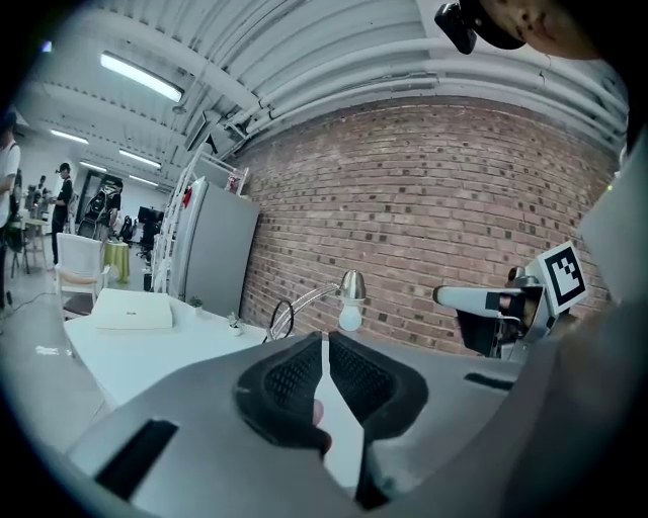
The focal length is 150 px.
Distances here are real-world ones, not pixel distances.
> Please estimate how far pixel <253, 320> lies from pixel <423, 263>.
1.39 metres
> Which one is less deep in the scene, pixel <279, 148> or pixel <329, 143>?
pixel <329, 143>
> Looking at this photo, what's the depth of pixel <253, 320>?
1.27 metres
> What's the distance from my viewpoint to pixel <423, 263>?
0.69 metres
